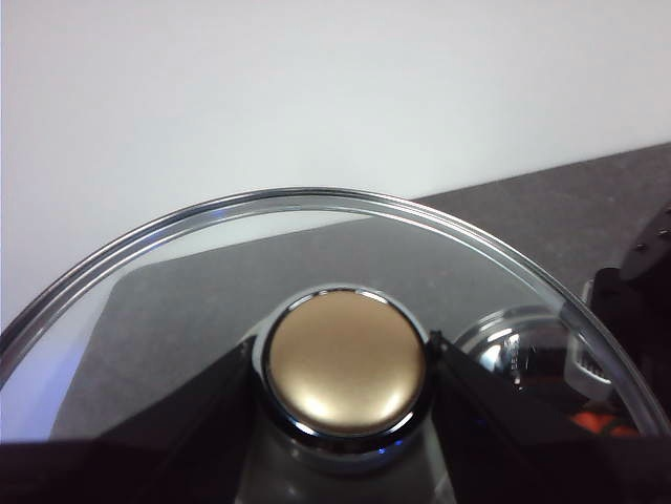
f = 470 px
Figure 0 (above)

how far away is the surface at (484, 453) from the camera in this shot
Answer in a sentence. I'd estimate 8.8 cm.
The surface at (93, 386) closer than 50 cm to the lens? No
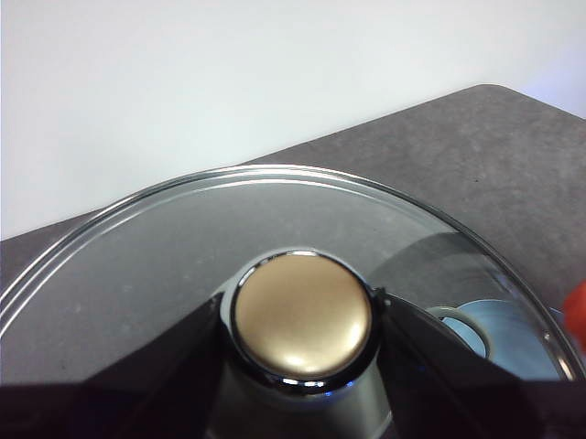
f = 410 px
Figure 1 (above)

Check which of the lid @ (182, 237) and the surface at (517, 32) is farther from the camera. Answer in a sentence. That would be the surface at (517, 32).
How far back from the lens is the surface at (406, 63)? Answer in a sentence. It's about 90.0 cm away.
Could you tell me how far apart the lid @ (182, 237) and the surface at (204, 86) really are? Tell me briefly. Close to 25.0 cm.
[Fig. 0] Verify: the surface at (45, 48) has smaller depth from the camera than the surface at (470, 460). No
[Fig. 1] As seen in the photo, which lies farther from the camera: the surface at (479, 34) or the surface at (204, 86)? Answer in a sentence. The surface at (479, 34) is deeper.
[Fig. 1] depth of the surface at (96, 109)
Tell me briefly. Somewhere near 61.8 cm.
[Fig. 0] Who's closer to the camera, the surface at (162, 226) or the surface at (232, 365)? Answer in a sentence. The surface at (232, 365) is nearer.
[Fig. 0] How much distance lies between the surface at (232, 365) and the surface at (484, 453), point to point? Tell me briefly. roughly 5.7 cm
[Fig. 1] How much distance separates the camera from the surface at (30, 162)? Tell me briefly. Approximately 61.1 cm.
